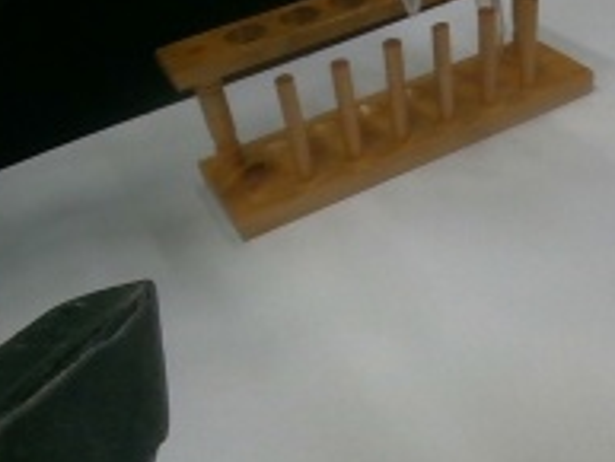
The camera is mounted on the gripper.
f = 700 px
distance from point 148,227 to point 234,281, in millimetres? 75 mm
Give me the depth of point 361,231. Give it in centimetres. 36.4 cm
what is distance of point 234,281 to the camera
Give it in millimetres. 355 mm
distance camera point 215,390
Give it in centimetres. 30.3 cm
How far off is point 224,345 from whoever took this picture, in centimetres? 32.1 cm
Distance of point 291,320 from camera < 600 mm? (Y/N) Y
